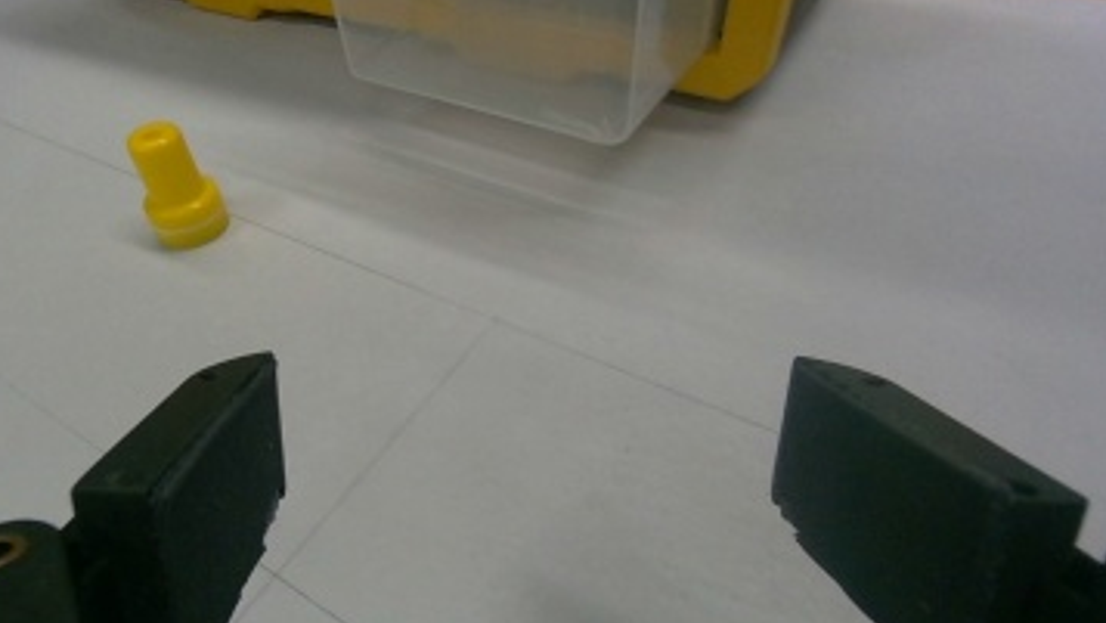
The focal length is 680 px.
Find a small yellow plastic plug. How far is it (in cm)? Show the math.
Pixel: (181, 203)
Edges: (144, 125), (203, 244)
Size in the image = √((203 − 144)² + (244 − 125)²) = 133 px
Actual size ≈ 4.2 cm
Depth = focal length × actual size ÷ size in the image = 680 × 4.2 ÷ 133 = 21.5 cm
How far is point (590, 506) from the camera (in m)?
0.16
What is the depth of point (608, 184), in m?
0.24
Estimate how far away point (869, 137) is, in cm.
24.7
